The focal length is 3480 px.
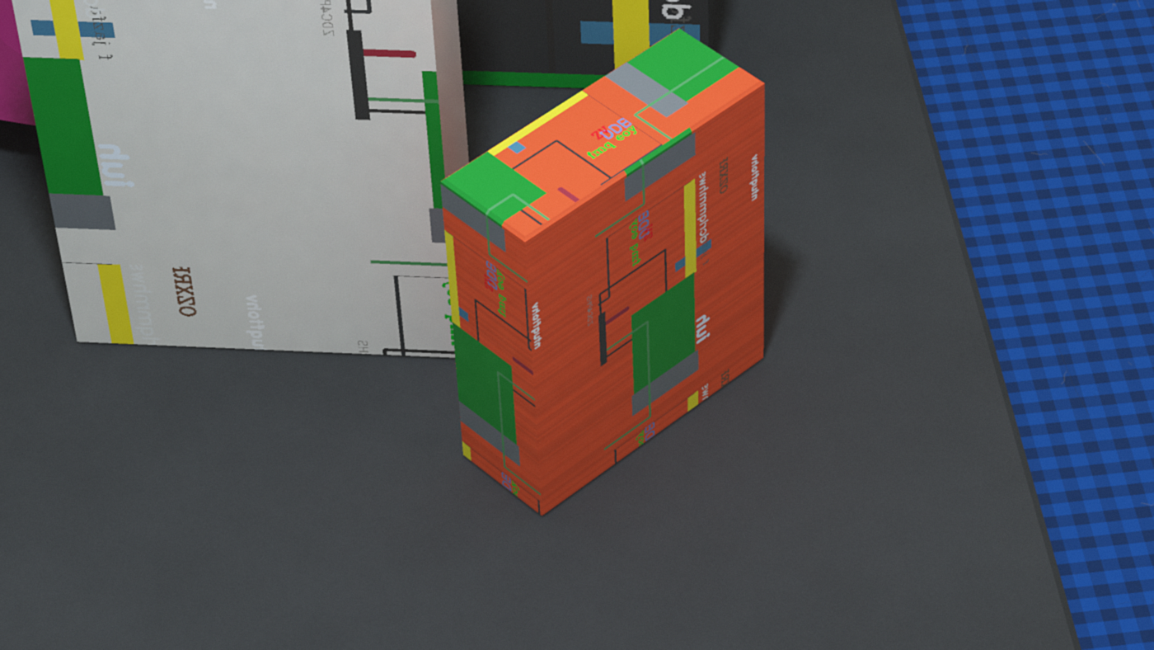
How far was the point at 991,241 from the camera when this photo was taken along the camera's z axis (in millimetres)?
1936

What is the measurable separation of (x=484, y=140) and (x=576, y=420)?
5.14 inches

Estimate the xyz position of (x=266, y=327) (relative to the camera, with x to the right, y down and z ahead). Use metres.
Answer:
(-0.076, 0.001, 0.857)

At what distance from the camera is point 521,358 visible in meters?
0.79

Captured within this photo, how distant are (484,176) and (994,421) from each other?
14.9 centimetres

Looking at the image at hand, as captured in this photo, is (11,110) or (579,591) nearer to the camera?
(579,591)

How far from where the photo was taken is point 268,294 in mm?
848

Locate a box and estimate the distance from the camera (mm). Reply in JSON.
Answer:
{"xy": [607, 267], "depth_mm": 785}

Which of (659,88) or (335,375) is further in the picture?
(335,375)

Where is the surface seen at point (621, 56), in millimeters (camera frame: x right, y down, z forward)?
(12, -71, 919)

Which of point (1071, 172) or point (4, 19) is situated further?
point (1071, 172)

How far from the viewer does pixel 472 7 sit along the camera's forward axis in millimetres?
912

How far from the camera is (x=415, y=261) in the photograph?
2.743ft

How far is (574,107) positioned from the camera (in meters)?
0.79

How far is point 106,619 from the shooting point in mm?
802

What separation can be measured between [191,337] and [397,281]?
0.189ft

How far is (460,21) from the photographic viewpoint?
916 mm

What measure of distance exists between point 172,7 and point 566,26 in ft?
0.51
